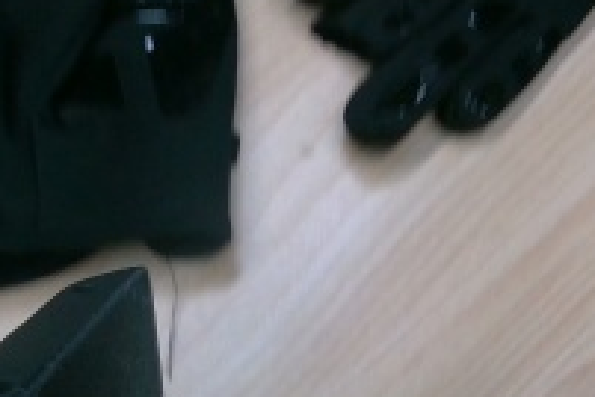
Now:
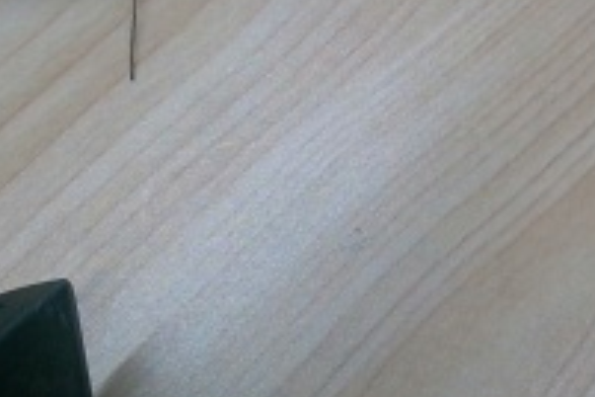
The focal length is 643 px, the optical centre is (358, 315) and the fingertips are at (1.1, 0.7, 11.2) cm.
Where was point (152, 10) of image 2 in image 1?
[183, 323]
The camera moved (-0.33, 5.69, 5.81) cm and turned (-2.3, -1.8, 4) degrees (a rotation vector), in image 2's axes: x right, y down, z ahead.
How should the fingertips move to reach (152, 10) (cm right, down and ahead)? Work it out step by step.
In image 1: (183, 323)
Lens distortion: small
Corrected for the turn = (183, 323) rotated by (2.3, 1.8, -4) degrees = (205, 309)
Shift in y = 309 - 10 = 299 px
Pixels from centre = 309 - 315 = -6 px
Depth = (focal length * move down - pixels from centre * move ahead) / shift = (643 * 5.69 - (-6) * 5.81) / 299 = (3658.67 - (-34.86)) / 299 = 3693.53 / 299 = 12.4 cm
Right of the camera = (x - centre x) * depth / focal length = (152 - 358) * 12.4 / 643 = -4.0 cm
Down from the camera = (y - centre y) * depth / focal length = (10 - 315) * 12.4 / 643 = -5.9 cm
From the fingertips = (right, down, depth) - fingertips = (-4.0, -5.9, 12.4) - (1.1, 0.7, 11.2) = (-5.1, -6.6, 1.2) cm
Would the fingertips close on that exact spot? no
